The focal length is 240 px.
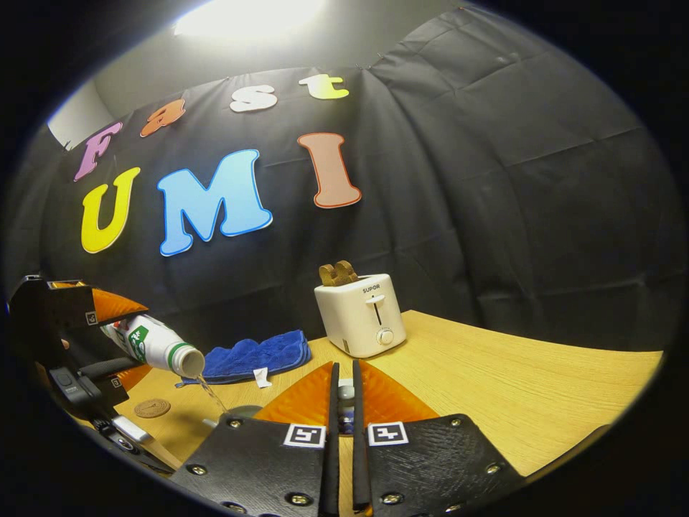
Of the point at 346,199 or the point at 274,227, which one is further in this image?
the point at 346,199

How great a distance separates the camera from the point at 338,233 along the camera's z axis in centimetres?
74.9

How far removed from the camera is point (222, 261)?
62.2 cm

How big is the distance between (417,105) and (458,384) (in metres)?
1.021

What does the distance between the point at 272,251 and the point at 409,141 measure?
699mm

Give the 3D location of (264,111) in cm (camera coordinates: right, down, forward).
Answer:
(-34.8, -74.7, 77.3)

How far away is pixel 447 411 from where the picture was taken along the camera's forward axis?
18.4cm

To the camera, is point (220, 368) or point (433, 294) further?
point (433, 294)

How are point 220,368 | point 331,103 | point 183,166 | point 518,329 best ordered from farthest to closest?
point 331,103 → point 183,166 → point 518,329 → point 220,368

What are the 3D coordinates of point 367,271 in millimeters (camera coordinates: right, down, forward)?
(77, 50, 755)

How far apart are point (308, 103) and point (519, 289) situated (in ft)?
3.870

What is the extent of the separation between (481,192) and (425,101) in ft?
1.672

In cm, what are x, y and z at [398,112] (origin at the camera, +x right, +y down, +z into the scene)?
(24.5, -73.6, 80.0)

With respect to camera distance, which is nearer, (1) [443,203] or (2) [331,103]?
(1) [443,203]

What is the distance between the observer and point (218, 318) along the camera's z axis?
1.945ft

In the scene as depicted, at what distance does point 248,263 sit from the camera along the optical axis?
2.114 ft

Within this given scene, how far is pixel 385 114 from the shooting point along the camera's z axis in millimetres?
844

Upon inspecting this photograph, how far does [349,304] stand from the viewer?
424 millimetres

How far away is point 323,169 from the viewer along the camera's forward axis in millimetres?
772

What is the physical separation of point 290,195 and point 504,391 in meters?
0.774

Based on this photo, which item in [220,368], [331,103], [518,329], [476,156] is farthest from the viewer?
[331,103]

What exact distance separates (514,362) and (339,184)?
2.521 feet

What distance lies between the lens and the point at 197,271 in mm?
595
